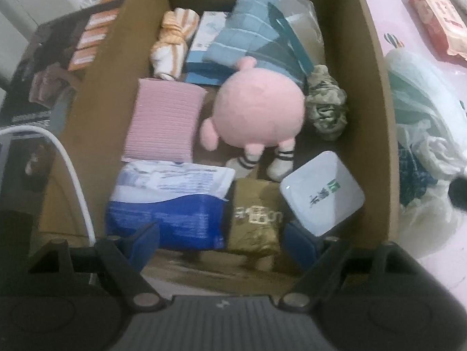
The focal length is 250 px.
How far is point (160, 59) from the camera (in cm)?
30.8
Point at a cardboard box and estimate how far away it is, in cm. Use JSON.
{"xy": [93, 136], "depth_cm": 23.2}
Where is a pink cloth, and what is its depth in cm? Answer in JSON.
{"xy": [167, 109], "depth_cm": 29.1}
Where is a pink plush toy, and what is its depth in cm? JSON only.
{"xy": [260, 105], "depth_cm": 23.7}
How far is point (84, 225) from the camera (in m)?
0.22
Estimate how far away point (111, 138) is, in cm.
26.3
